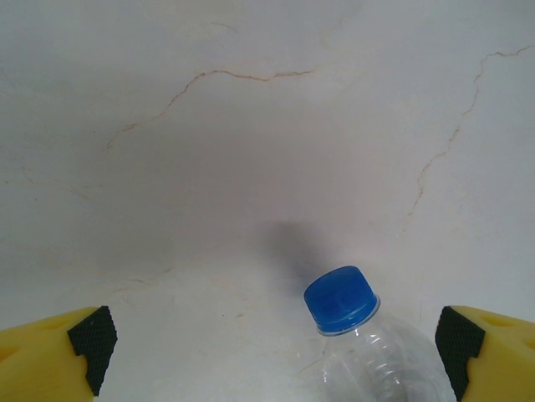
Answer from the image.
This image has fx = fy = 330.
[request] Output the position of the bottle minus the position of the fingertips, along camera axes x right, y up, z backward, in m.
[reply] (0.062, -0.055, -0.094)
